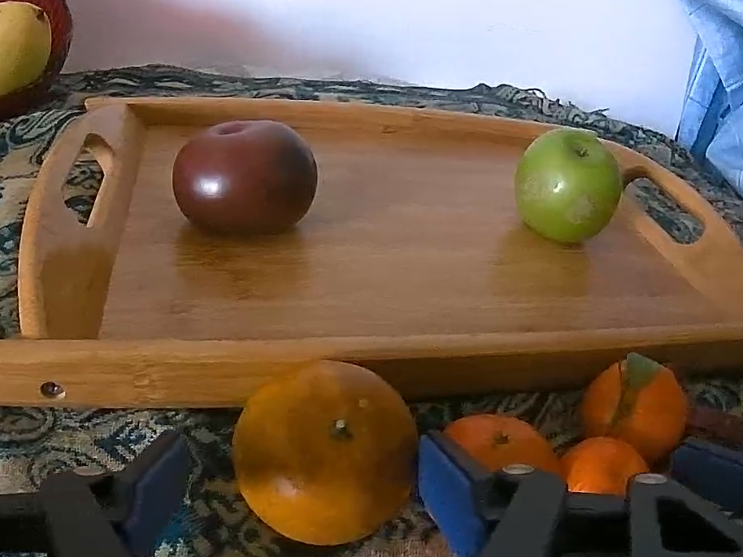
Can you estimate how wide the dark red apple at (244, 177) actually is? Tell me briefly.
Maybe 6.6 centimetres.
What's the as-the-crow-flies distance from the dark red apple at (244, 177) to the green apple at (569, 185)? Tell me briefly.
Roughly 15.8 centimetres in a straight line.
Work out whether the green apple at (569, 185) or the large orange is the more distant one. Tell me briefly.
It would be the green apple.
